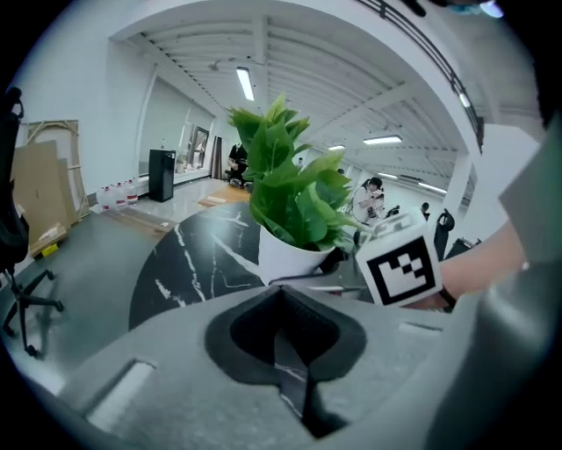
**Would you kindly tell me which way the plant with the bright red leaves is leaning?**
The plant's leaves are actually green, not red.

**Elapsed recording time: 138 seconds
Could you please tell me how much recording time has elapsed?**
138 seconds

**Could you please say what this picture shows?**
A fisheye view from a gripper shows a leafy plant in a pot on a dark, white-veined round table, with a black-and-white marker cube beside it and a large bright room behind.

**Depth to the spot at pixel (322,125), please. (in centimeters) No need to be exact. Write numbers in words.**
Three hundred forty-nine centimetres.

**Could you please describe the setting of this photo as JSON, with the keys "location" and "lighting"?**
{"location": "large indoor room with white walls and a beamed ceiling", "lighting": "bright ceiling strip lights"}

**What's the spatial distance between the spot at pixel (169,203) and the spot at pixel (194,195)? (in centimeters) No need to be exact. Write numbers in words.**
Seventy-seven centimetres.

**Which of the two, the white pot located at (294,256) or the spot at pixel (160,216), is further from the camera?**
The spot at pixel (160,216).

**Determine the distance from the white pot located at (294,256) to the spot at pixel (206,122). (in centimeters) No need to be exact. Write numbers in words.**
Five hundred seventy-four centimetres.

